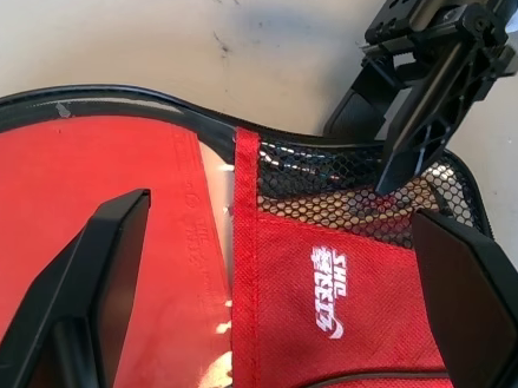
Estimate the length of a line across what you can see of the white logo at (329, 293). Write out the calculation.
True span ≈ 1.3 cm
Edge pixels: (315, 293), (346, 293)
Span in pixels = 346 − 315 = 31 px
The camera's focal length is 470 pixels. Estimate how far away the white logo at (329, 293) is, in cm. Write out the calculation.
Distance from the camera = focal length × true span ÷ span in pixels = 470 × 1.3 ÷ 31 = 19.7 cm
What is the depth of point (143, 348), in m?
0.19
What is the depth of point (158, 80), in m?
0.28
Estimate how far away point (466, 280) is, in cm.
9.7
